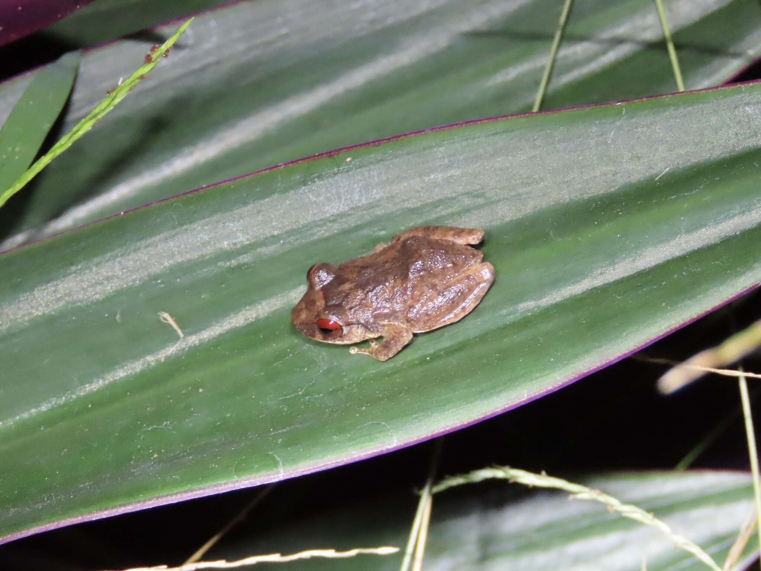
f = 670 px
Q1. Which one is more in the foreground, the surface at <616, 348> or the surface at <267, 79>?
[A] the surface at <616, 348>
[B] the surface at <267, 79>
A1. [A]

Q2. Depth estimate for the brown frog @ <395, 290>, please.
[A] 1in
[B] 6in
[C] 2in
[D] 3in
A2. [D]

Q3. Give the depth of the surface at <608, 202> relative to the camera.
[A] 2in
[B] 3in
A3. [B]

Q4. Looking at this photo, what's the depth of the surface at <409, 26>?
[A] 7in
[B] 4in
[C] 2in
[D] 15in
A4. [B]

